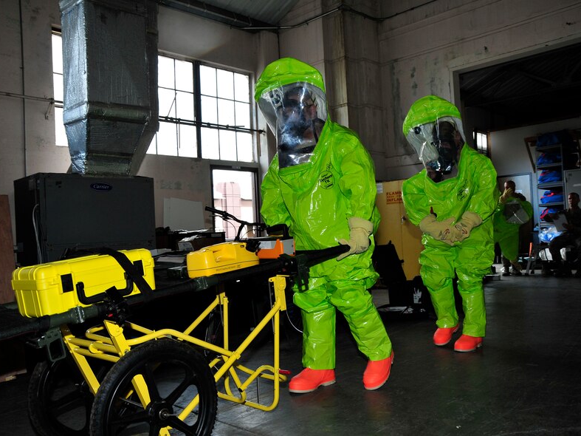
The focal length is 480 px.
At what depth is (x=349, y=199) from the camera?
8.62 feet

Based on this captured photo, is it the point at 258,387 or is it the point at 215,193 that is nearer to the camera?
the point at 258,387

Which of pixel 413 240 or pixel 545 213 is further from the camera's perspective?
pixel 545 213

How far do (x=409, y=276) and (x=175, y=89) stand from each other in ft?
14.6

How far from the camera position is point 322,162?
8.70 feet

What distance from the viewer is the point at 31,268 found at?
1655 mm

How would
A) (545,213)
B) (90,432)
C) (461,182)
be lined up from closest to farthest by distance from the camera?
(90,432)
(461,182)
(545,213)

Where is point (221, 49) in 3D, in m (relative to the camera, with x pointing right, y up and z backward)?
(-1.14, 2.76, -7.94)

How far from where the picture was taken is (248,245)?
86.3 inches

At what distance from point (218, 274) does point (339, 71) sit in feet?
21.5

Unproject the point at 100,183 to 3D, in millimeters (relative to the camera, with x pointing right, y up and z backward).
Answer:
(-1567, 283, -3986)

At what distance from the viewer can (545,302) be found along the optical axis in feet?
17.1

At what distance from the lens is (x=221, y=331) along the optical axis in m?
2.58

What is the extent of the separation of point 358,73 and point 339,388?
6.39m

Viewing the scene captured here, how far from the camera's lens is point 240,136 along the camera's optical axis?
8.30m

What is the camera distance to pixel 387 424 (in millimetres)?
2175

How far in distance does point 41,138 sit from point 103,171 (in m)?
2.28

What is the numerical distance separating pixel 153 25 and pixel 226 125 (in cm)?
267

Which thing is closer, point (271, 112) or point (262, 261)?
point (262, 261)

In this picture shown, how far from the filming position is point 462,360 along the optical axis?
3112mm

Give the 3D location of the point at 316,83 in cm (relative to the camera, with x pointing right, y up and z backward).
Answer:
(14, 75, -270)

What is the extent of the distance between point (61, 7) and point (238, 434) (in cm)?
415

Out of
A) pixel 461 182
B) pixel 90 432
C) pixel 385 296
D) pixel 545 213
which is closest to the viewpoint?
pixel 90 432
